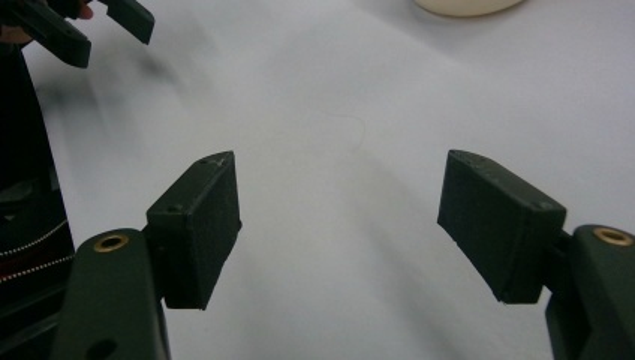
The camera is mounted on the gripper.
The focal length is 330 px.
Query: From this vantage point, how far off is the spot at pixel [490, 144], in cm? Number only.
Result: 17
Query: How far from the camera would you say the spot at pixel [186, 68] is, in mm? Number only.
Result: 294
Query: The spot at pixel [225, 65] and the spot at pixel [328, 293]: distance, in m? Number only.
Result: 0.21
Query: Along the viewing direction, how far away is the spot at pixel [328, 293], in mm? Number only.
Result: 159
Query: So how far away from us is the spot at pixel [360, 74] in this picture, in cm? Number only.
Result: 23
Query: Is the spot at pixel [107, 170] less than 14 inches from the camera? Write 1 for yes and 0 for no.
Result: 1
